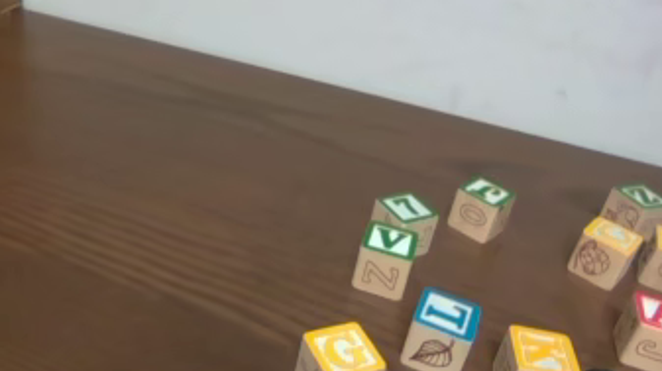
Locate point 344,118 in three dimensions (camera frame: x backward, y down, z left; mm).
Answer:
(-579, -60, -10)

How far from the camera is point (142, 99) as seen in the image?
0.55m

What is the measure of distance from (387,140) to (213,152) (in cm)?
15.4

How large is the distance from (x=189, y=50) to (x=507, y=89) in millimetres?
320

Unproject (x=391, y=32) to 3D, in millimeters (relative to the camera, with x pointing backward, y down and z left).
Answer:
(-608, -144, -55)

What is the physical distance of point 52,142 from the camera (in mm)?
463

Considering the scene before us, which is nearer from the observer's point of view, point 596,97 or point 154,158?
point 154,158

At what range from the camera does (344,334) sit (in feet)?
1.00

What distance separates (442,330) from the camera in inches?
12.62

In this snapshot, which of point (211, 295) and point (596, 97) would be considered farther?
point (596, 97)

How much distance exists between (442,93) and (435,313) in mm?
334

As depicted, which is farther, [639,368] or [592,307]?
[592,307]

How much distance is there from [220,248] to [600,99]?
0.38 meters

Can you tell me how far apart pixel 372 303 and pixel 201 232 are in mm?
116

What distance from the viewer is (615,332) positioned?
38.5cm

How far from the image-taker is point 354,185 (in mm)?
484

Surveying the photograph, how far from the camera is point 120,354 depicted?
30.6 cm

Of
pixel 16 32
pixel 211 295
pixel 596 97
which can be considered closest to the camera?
pixel 211 295

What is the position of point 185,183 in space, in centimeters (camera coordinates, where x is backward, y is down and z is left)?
(-44.7, -0.1, 10.4)

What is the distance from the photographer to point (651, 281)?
43.3 cm

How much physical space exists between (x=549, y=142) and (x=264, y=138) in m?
0.27

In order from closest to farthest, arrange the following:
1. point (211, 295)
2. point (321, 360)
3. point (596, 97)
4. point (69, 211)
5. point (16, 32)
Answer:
1. point (321, 360)
2. point (211, 295)
3. point (69, 211)
4. point (596, 97)
5. point (16, 32)

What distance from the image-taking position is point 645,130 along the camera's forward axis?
23.30 inches
